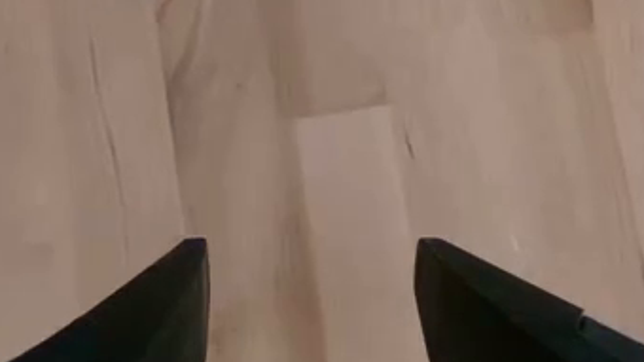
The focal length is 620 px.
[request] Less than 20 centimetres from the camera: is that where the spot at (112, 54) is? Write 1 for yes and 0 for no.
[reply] 0
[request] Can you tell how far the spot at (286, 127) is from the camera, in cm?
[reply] 26.0
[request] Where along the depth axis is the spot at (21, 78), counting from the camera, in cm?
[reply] 25.4
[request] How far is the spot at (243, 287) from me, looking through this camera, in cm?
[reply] 25.5
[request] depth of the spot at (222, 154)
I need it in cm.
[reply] 25.7
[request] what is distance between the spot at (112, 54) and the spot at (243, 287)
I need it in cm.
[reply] 11.5
